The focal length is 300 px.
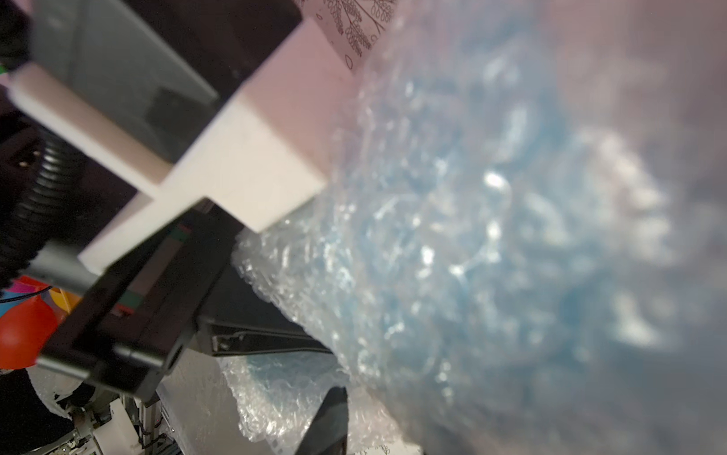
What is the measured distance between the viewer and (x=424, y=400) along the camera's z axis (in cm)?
6.2

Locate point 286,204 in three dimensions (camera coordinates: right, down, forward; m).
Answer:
(-0.016, -0.004, 0.065)

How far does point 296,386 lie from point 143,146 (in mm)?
123

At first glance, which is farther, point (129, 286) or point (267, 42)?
point (129, 286)

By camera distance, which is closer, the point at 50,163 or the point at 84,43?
the point at 84,43

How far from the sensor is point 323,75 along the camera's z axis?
6.2cm

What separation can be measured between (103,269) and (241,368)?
79 millimetres

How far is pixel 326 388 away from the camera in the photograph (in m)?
0.147

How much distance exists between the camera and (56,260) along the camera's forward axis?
107 mm

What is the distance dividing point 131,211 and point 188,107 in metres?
0.039

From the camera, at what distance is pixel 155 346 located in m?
0.094

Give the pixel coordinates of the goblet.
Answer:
[492, 252]

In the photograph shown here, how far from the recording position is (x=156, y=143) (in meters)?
0.062

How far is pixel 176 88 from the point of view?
2.07 inches

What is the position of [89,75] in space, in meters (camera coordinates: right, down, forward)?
(-0.047, -0.024, 0.055)

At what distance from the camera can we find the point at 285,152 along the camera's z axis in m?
0.056

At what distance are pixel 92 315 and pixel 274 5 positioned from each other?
3.70 inches

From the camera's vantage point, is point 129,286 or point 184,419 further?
point 184,419
